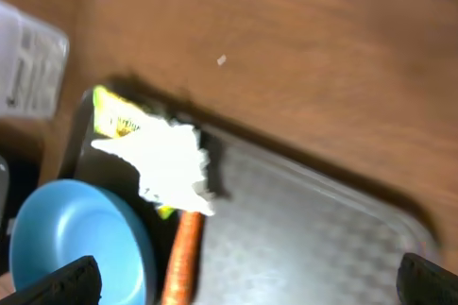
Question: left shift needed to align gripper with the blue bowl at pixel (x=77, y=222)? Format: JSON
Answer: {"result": true}

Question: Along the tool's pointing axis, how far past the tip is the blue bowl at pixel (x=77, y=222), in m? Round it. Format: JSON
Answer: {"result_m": 0.25}

